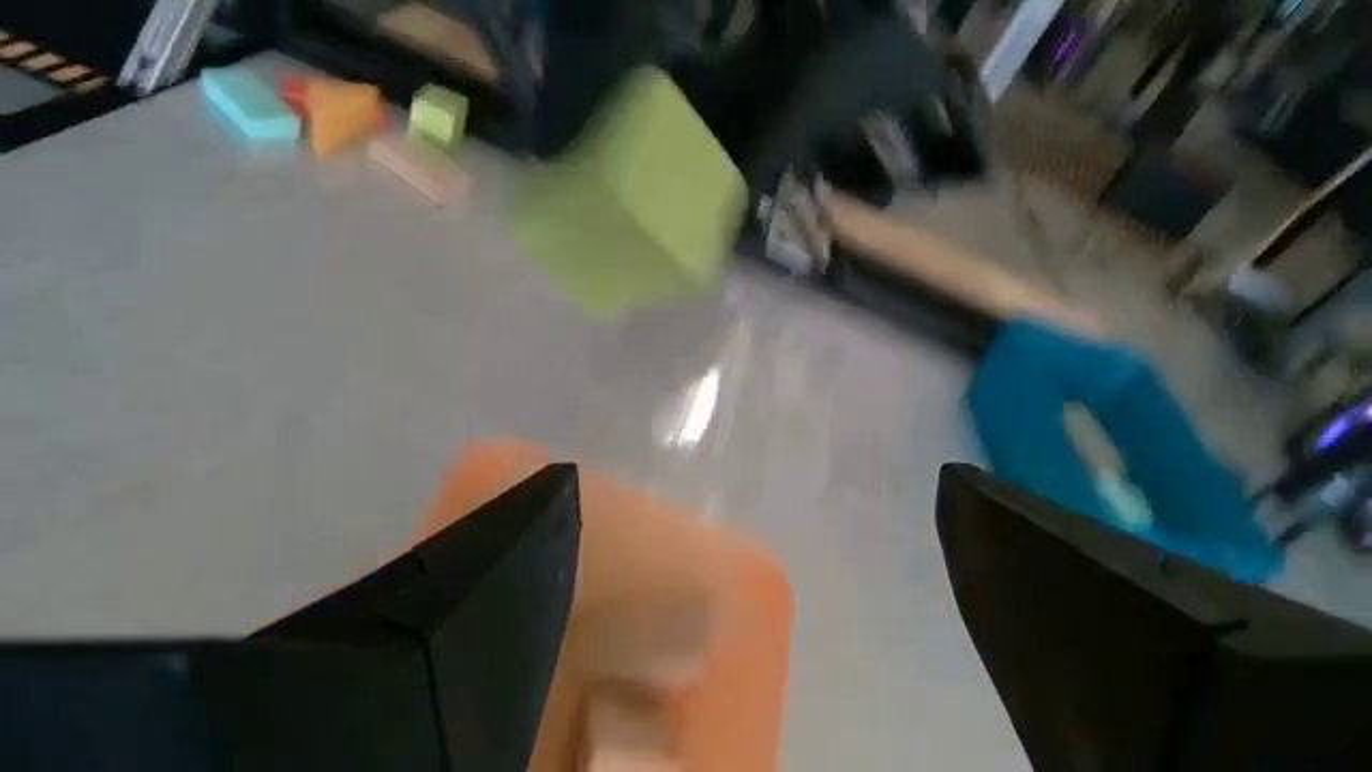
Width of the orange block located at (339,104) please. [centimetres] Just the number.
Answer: 4.6
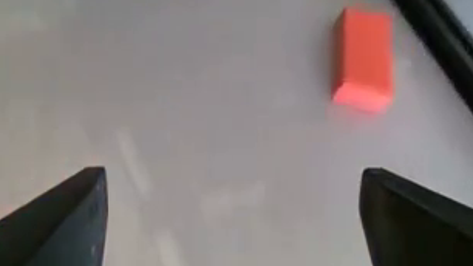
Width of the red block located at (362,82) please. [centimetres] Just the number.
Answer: 3.3
